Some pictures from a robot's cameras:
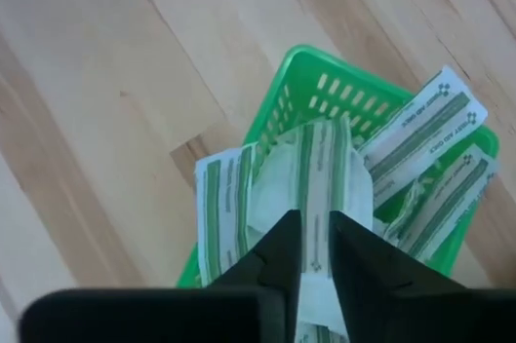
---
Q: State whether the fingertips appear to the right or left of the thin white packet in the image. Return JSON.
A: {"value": "left"}
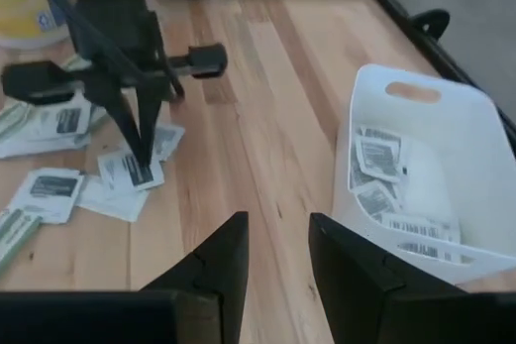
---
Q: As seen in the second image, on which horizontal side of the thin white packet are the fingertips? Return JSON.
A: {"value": "right"}
